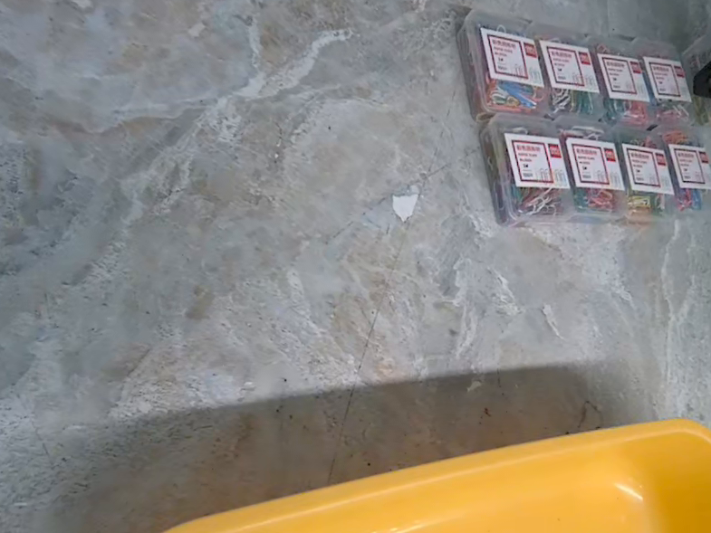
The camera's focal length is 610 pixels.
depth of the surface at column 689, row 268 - 45.5 centimeters
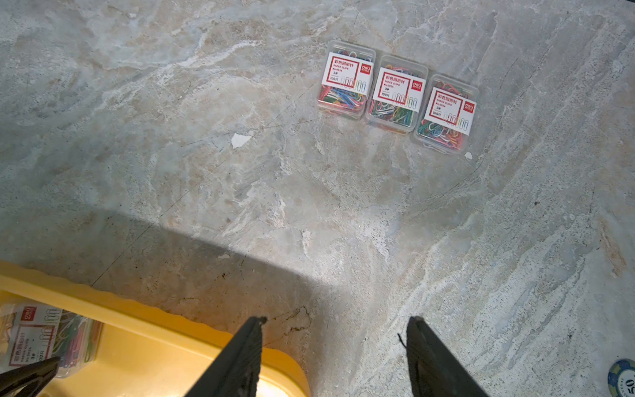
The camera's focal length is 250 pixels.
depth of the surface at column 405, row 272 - 24.5 centimeters
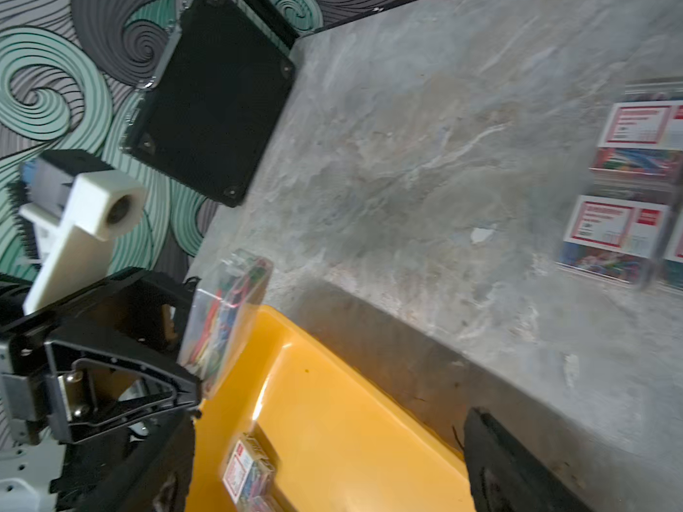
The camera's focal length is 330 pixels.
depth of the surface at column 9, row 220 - 50.1 centimeters
